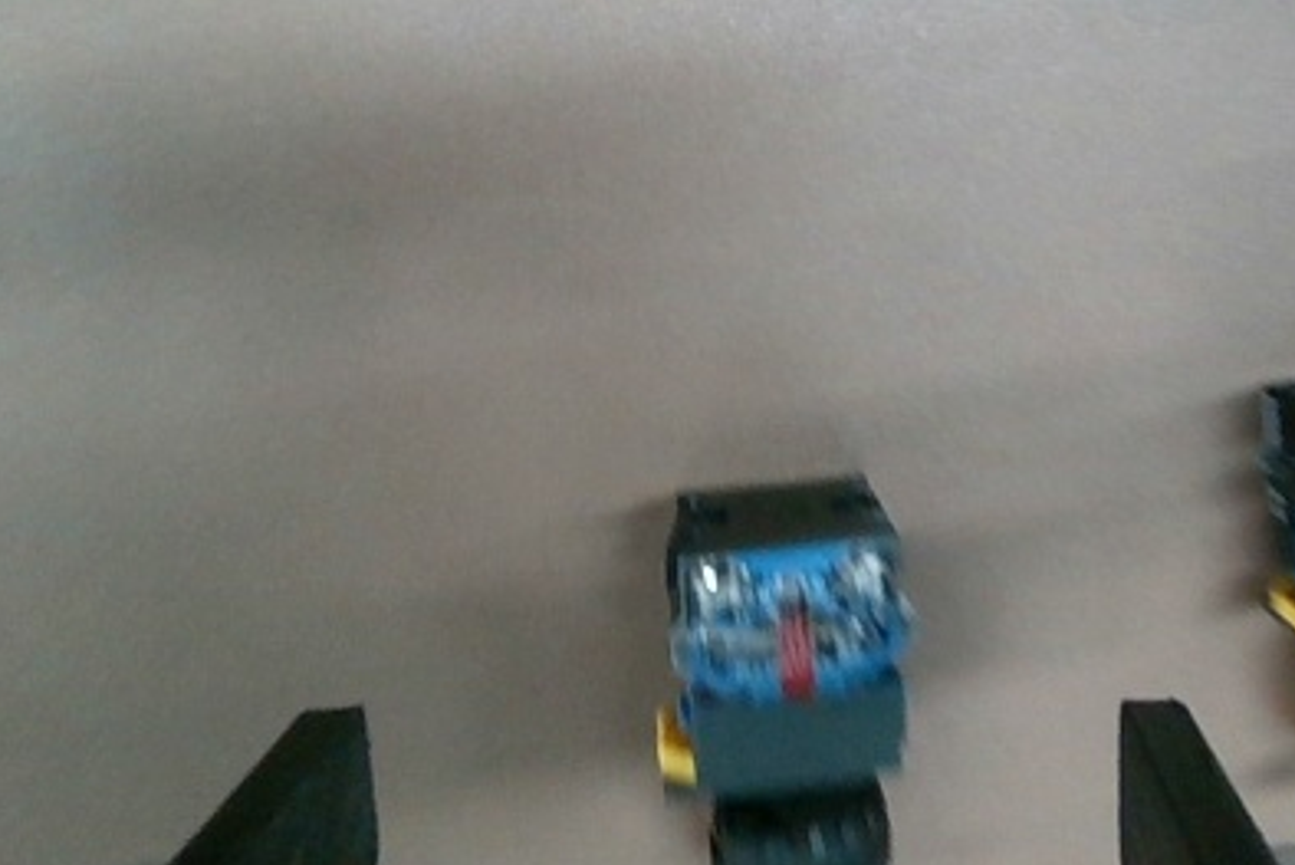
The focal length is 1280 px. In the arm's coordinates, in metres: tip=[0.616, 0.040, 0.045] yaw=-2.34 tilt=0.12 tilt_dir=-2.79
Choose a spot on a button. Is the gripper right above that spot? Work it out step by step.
Button: at (797, 771)
Going straight down, the gripper lands at: (737, 653)
Error right in the image ≈ 0.009 m
Error up in the image ≈ -0.019 m
Image right, in the arm's axes = (cos(yaw), sin(yaw)) = (cos(-2.34), sin(-2.34)) = (-0.696, -0.718)
Image up, in the arm's axes = (-sin(yaw), cos(yaw)) = (0.718, -0.696)
Move = error right * image right + error up * image up = 0.009 * (-0.696, -0.718) + (-0.019) * (0.718, -0.696) = (-0.020, 0.007) m
Target = tip + move = (0.616, 0.040) + (-0.020, 0.007) = (0.596, 0.047) m
Length of the move = sqrt((-0.020)^2 + 0.007^2) = 0.021 m
Lined up (within 0.02 m)? 0.021 >= 0.02, so no
